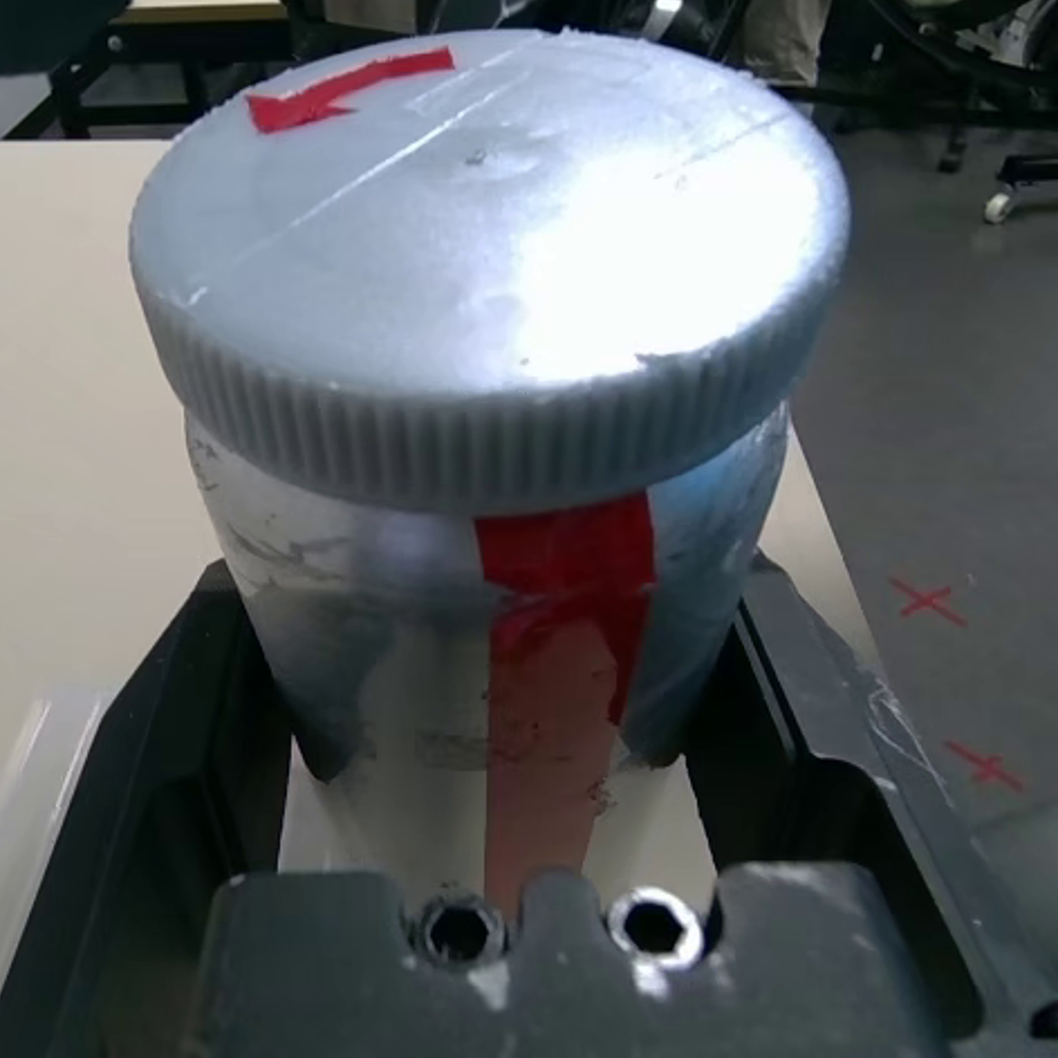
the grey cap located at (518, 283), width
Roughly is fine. ~55 mm
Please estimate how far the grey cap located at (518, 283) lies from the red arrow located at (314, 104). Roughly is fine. ~34 mm
